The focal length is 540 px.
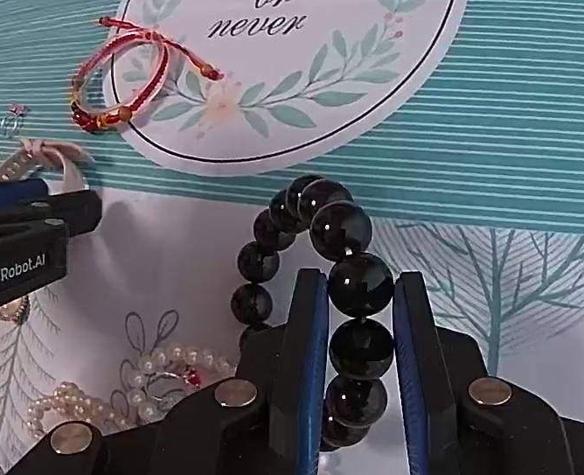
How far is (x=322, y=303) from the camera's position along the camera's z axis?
11.2 centimetres

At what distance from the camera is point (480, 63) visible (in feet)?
0.70

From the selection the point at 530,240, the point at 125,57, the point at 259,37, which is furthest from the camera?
the point at 125,57

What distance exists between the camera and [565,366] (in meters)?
0.17

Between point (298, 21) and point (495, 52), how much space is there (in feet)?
0.33

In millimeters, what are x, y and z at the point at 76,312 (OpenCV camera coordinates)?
(-103, 38, 239)

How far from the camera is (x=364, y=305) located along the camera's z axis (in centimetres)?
11.6

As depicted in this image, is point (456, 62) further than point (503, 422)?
Yes

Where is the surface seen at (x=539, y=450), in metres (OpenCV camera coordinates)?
(0.033, 0.031, 0.065)

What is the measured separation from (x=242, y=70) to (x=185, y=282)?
10.7cm

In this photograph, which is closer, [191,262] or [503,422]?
[503,422]

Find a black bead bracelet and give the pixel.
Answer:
(334, 225)

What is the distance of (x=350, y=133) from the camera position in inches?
8.76

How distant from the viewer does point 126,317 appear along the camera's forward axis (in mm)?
230

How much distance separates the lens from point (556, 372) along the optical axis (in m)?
0.17

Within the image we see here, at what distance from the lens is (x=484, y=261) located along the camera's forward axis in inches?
7.38

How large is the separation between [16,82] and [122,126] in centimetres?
12.2

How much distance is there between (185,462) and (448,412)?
39mm
